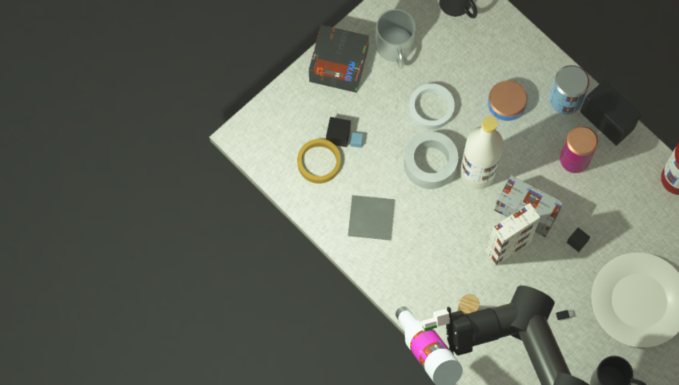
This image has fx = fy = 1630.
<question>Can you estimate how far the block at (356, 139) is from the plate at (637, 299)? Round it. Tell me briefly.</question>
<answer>From the plate at (637, 299) to the block at (356, 139) it is 2 ft.</answer>
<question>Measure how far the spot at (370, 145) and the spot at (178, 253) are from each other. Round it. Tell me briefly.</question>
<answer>As the crow flies, the spot at (370, 145) to the spot at (178, 253) is 3 ft.</answer>
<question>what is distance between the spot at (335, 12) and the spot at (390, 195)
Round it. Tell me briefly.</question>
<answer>A string stretched from the spot at (335, 12) to the spot at (390, 195) would measure 4 ft.</answer>
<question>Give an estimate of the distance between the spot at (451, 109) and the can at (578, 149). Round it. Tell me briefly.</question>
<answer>From the spot at (451, 109) to the can at (578, 149) it is 1 ft.</answer>
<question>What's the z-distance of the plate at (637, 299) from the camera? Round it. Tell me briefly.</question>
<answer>The z-distance from the camera to the plate at (637, 299) is 11 ft.</answer>
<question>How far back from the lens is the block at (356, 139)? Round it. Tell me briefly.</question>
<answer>Measured from the camera, the block at (356, 139) is 12 ft away.</answer>
